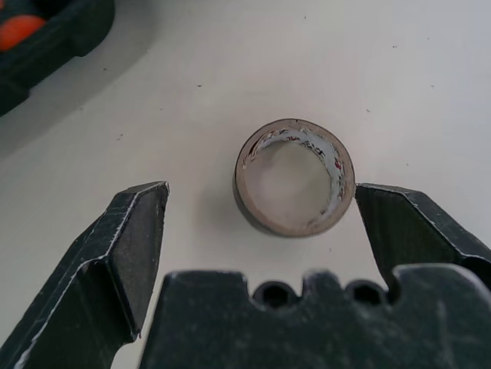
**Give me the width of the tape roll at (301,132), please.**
The span of the tape roll at (301,132) from edge to edge is 5.3 centimetres.

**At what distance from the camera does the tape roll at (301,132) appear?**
The camera sees the tape roll at (301,132) at a depth of 14.0 centimetres.

